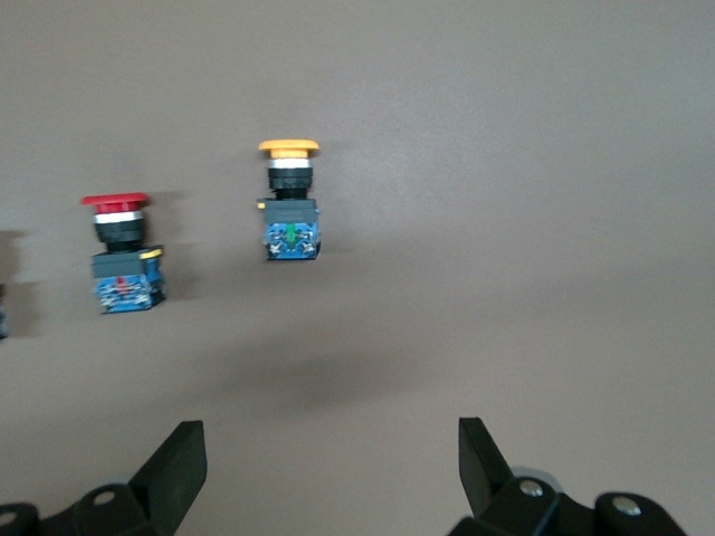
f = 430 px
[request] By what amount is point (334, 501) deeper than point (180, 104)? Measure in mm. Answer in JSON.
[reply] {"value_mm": 51}
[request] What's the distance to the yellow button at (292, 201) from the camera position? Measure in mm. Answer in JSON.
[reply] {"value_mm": 288}
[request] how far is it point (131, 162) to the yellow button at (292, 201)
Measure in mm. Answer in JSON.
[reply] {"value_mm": 119}
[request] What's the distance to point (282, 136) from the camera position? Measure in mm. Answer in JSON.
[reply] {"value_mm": 302}
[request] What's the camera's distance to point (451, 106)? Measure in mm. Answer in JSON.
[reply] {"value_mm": 304}
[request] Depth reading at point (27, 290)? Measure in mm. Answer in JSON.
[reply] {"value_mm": 308}
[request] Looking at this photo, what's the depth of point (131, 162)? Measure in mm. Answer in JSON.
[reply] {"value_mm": 299}
